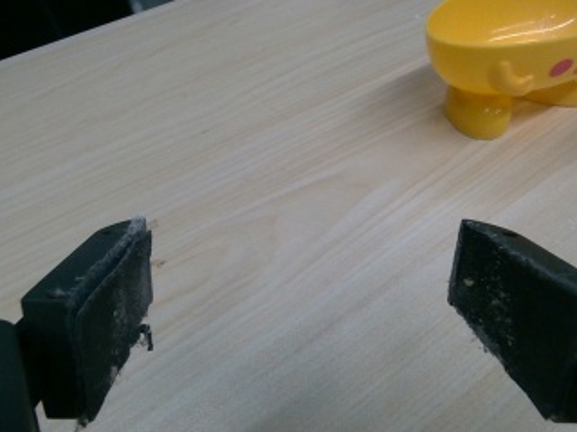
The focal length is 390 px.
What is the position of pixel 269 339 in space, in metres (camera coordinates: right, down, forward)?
(-0.008, 0.052, 0.164)

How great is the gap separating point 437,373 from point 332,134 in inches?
5.91

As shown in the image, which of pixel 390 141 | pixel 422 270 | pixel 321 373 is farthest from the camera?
pixel 390 141

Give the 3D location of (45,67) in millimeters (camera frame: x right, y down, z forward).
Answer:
(-225, -138, 349)

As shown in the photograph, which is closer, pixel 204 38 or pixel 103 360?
pixel 103 360

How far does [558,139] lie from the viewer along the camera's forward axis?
0.225 meters

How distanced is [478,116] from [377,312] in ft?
0.429

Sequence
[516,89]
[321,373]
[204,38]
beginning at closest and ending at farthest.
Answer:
[321,373], [516,89], [204,38]

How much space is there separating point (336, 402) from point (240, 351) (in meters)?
0.042

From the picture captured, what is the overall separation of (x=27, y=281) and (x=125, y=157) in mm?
97

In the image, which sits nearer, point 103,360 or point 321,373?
point 103,360

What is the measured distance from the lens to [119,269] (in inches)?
2.99

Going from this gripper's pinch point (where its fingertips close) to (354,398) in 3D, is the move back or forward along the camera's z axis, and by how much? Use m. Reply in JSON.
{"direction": "forward", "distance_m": 0.032}

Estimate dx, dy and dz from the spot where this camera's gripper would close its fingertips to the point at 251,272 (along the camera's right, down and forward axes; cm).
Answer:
(-2.1, 1.9, 7.2)

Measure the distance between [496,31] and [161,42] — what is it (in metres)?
0.276

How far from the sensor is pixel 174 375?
0.514 ft

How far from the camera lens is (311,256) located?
18.9 cm

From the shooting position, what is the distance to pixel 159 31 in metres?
0.375

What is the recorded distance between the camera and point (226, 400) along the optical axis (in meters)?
0.149

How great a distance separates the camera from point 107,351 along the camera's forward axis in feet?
0.235

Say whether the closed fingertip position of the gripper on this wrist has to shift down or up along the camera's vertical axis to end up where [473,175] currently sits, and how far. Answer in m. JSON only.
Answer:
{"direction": "up", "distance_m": 0.029}

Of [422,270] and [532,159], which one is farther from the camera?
[532,159]

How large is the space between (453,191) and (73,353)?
0.192 meters

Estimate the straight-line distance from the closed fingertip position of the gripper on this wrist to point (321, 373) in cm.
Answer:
6.7

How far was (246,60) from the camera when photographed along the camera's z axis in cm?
32.1

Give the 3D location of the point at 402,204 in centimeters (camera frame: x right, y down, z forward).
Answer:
(5.8, -0.6, 20.5)

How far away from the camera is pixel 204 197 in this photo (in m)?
0.221
